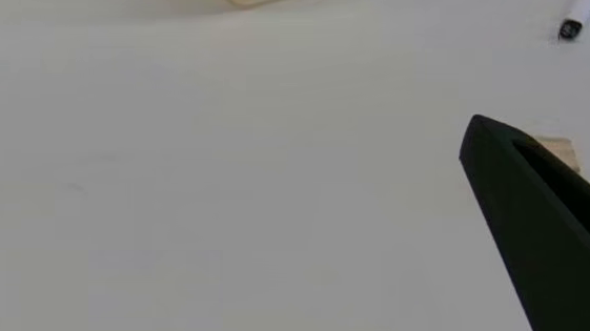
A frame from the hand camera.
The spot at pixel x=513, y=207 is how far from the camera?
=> 11 centimeters or so.
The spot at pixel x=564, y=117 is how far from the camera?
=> 46 centimeters or so.
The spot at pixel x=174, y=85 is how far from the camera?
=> 44 centimeters or so.
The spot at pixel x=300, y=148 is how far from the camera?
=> 41 centimeters or so.
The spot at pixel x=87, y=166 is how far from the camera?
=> 38 centimeters or so.
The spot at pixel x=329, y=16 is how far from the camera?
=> 52 centimeters or so.
